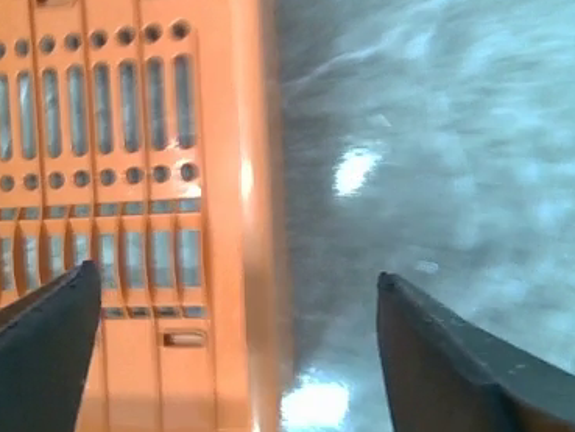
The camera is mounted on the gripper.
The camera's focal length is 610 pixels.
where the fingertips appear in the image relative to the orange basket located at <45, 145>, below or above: below
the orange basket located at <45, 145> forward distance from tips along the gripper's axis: 16.9 cm
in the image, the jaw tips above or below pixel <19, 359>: above
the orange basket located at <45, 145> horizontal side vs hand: left
